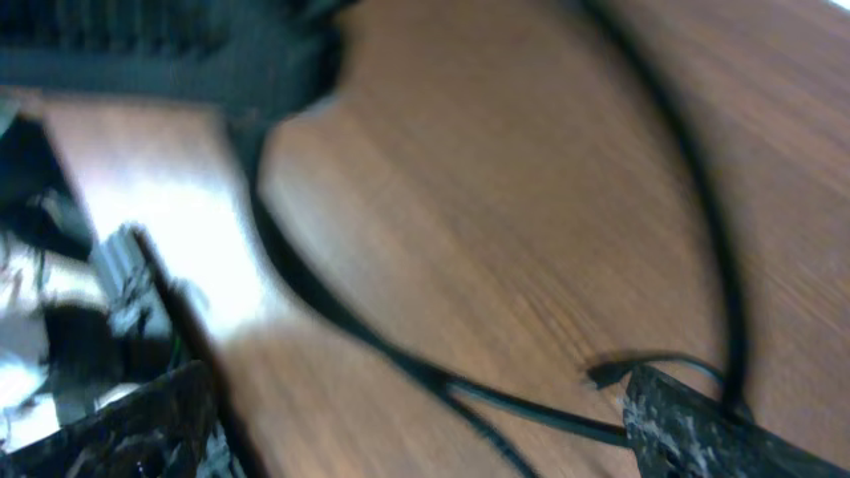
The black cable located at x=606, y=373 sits 15.2 inches from the camera.
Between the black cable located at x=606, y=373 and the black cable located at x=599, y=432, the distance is 2.0 inches.
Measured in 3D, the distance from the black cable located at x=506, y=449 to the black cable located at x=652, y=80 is 15.5 inches.
